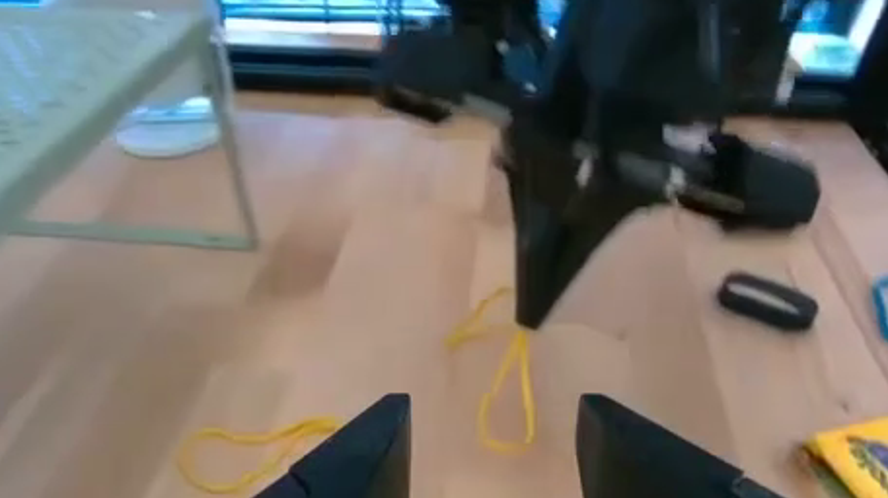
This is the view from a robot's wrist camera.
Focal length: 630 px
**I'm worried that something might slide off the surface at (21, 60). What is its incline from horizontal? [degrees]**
1

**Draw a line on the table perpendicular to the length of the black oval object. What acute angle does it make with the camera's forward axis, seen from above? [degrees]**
38

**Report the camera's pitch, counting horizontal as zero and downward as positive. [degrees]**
37

